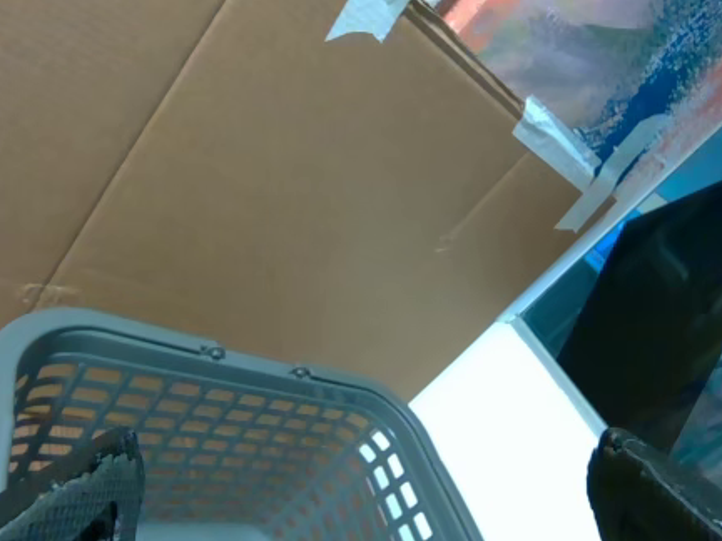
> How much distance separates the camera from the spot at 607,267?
0.803 metres
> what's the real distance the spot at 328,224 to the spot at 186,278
0.159 metres
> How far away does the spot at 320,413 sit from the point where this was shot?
0.577 metres
